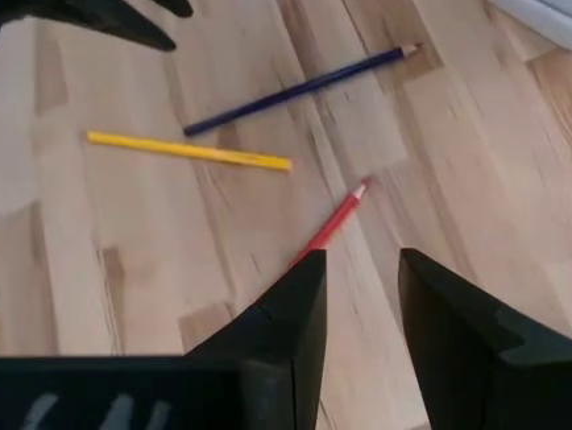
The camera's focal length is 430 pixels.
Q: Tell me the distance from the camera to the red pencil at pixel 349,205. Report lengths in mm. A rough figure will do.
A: 266 millimetres
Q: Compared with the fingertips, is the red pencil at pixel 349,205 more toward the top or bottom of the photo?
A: Top
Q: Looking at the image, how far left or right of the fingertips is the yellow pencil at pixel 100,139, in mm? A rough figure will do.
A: 178 millimetres left
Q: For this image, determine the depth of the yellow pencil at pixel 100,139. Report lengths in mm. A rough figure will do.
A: 315 millimetres
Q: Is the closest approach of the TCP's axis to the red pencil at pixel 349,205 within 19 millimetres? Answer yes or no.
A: No
